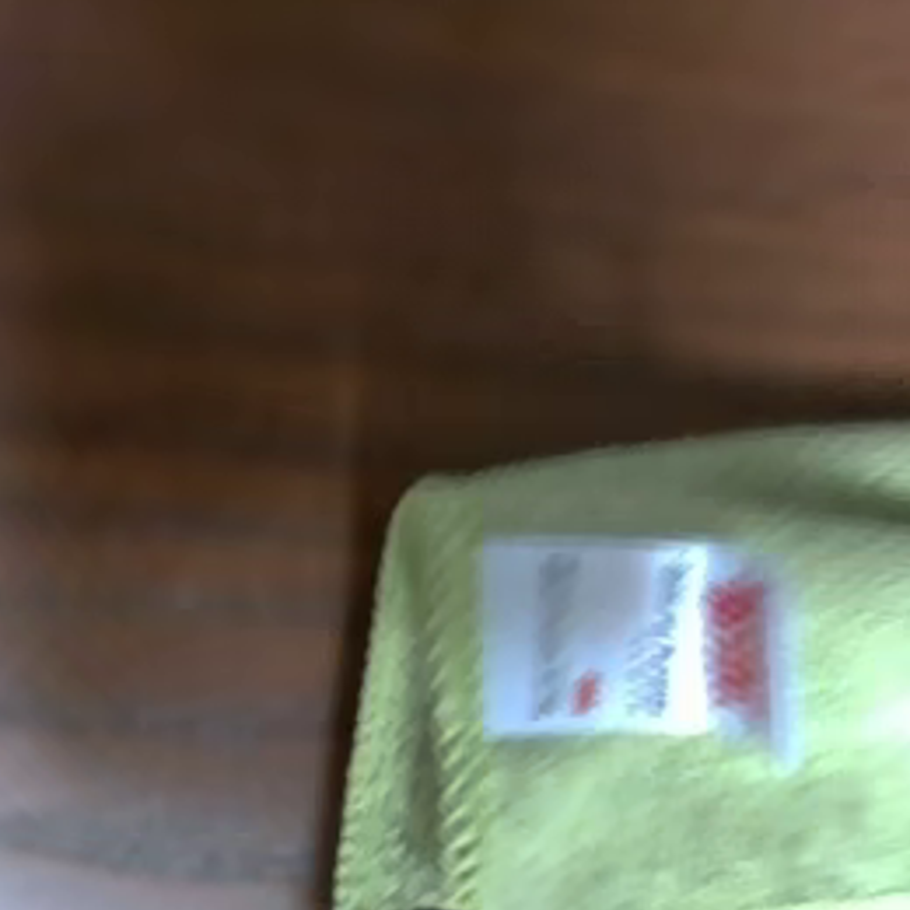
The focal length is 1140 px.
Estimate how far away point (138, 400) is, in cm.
13.1
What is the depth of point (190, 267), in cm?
13.1
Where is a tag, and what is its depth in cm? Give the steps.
Position in the image: (638, 649)
Opposite edges: (635, 733), (643, 544)
Size in the image = sqrt((643 - 635)^2 + (733 - 544)^2) = 189 px
Physical size: about 2.5 cm
Distance = focal length * physical size / size in the image = 1140 * 2.5 / 189 = 15.1 cm
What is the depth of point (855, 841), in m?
0.169
